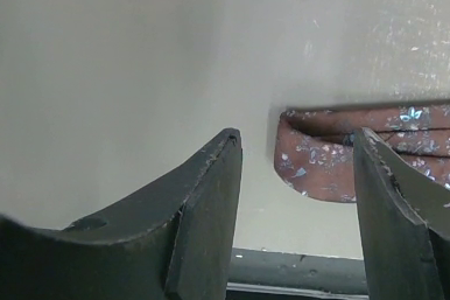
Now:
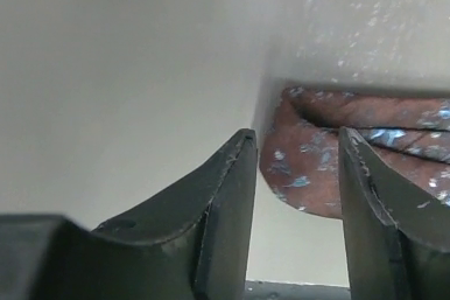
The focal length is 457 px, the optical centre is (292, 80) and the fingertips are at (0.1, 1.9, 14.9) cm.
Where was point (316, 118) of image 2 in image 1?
[307, 129]
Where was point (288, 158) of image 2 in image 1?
[290, 157]
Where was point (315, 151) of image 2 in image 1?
[305, 150]
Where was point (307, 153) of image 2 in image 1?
[300, 152]
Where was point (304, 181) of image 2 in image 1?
[302, 171]
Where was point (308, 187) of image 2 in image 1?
[305, 176]
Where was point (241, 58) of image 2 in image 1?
[258, 93]
